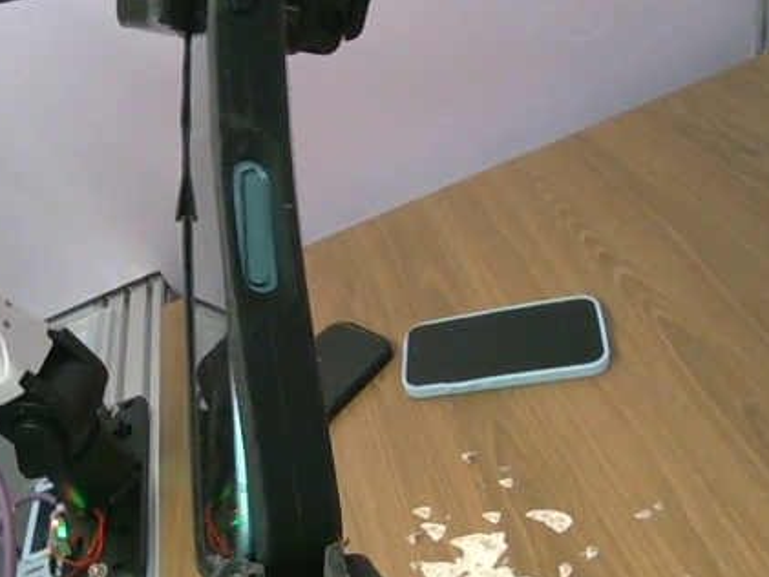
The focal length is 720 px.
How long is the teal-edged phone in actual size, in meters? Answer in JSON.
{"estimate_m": 0.151}
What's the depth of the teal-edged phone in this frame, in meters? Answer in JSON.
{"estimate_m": 0.534}
